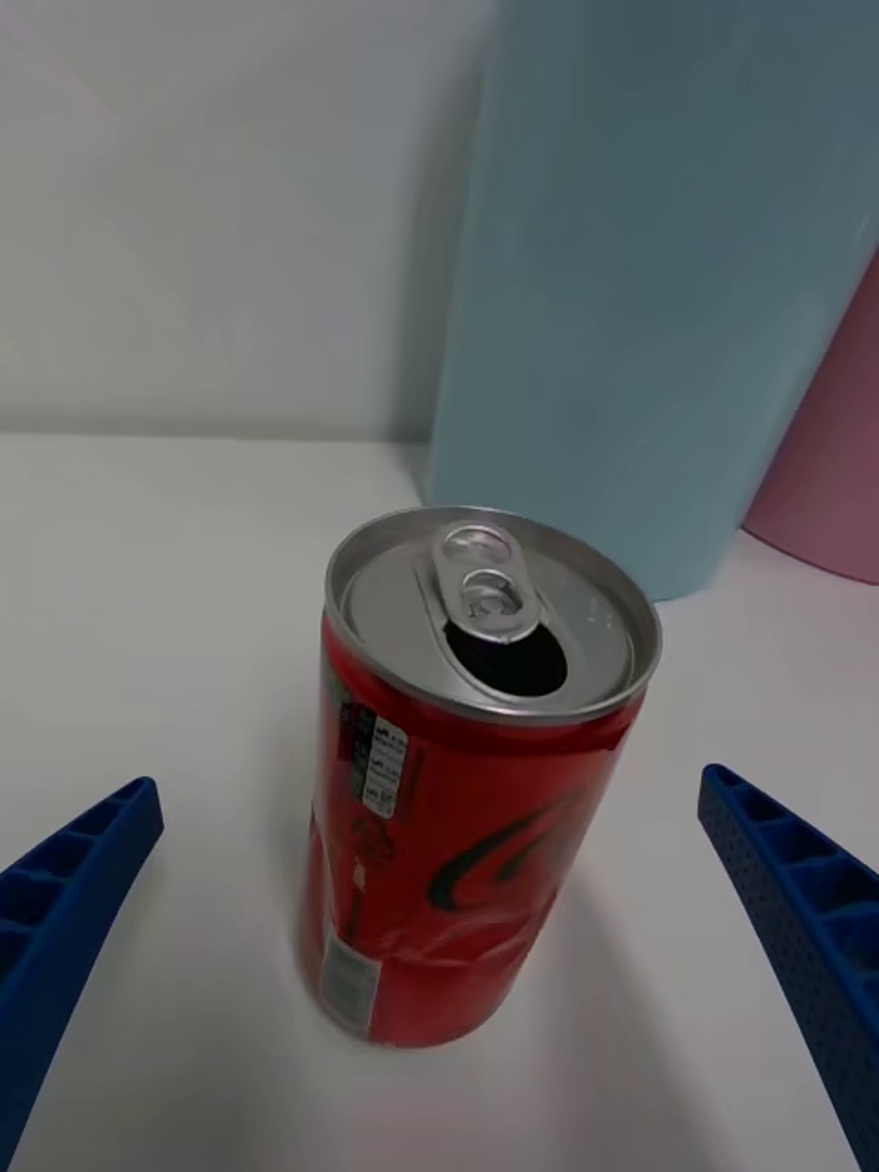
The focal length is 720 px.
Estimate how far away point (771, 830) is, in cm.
12.5
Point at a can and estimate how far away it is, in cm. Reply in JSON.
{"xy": [471, 709], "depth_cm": 9.3}
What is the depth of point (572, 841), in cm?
12.1
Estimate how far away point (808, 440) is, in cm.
33.8
